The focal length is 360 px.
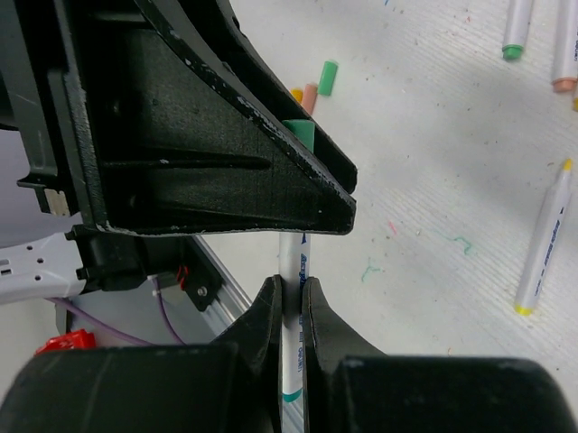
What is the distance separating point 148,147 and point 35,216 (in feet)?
2.37

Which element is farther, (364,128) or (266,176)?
(364,128)

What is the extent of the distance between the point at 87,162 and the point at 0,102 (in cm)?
4.1

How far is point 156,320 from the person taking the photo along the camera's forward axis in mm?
598

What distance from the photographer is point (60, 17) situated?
85mm

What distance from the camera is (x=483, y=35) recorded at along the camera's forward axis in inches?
10.12

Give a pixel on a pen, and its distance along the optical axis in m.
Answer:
(291, 262), 0.134 m

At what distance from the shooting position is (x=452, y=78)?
10.77 inches

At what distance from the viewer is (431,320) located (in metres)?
0.30

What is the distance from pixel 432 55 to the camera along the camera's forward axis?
0.28m

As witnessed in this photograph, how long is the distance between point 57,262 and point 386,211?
0.35m

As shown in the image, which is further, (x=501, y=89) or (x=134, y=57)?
(x=501, y=89)

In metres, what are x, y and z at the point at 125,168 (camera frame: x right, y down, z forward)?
(-0.051, -0.016, 0.106)

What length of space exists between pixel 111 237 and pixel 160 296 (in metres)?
0.18

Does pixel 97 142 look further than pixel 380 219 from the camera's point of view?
No

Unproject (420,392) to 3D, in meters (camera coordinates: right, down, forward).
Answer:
(0.011, 0.016, 0.032)

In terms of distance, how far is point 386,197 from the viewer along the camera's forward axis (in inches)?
12.59

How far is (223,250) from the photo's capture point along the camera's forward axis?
0.47 meters
